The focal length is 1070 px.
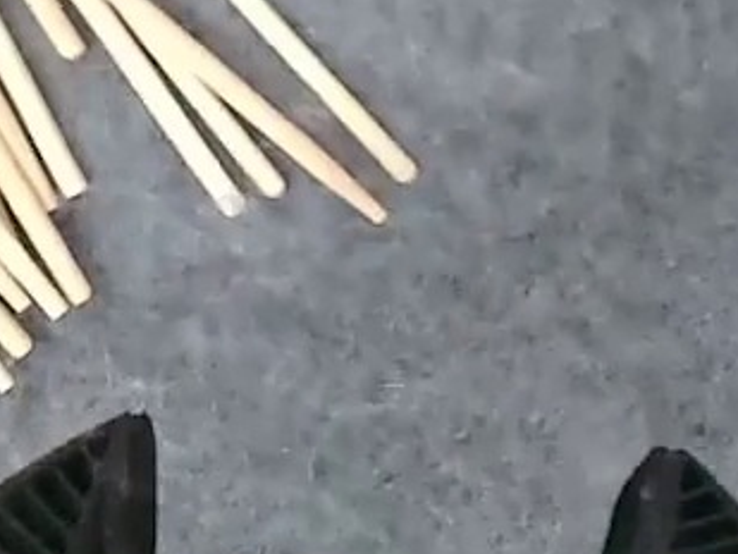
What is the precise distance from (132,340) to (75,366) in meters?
0.014

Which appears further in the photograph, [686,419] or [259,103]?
[686,419]

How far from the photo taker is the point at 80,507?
11.0 centimetres

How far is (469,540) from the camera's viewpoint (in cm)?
25.3

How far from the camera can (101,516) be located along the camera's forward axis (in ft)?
0.373

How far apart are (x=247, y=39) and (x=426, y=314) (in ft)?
0.240

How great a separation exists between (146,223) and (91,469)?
0.395ft

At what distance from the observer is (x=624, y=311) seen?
0.254 metres

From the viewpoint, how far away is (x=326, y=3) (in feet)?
0.772

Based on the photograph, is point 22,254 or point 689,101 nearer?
point 22,254

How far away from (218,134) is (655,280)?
0.344 feet

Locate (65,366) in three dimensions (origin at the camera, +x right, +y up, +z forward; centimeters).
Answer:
(-6.7, -2.0, 23.3)

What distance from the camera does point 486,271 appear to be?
0.247 m

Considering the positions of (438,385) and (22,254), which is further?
(438,385)

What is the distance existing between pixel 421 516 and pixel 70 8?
139mm

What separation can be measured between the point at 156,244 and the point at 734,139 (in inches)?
5.20

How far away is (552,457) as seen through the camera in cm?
25.5

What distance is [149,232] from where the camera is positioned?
23.4 centimetres

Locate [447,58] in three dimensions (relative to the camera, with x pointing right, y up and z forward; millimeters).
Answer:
(17, 48, 241)

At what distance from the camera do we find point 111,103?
230 mm

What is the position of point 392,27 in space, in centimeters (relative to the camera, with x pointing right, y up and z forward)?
(0.5, 5.5, 23.8)
